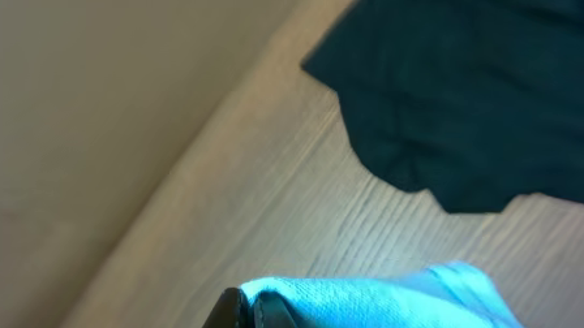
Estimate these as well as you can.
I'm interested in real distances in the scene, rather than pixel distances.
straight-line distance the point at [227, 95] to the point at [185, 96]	7.0 cm.
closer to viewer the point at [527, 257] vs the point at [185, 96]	The point at [527, 257].
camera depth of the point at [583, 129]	43.9 cm.
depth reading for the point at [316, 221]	50.9 cm.
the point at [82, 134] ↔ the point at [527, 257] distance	48.4 cm.
